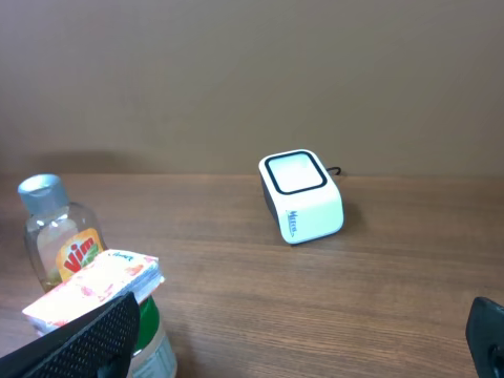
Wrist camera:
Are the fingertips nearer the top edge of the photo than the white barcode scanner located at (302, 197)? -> No.
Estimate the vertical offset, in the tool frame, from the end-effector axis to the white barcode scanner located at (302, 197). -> 124 mm down.
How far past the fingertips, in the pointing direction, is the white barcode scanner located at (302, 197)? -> Approximately 325 mm.
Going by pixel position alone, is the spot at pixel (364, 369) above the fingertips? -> No.
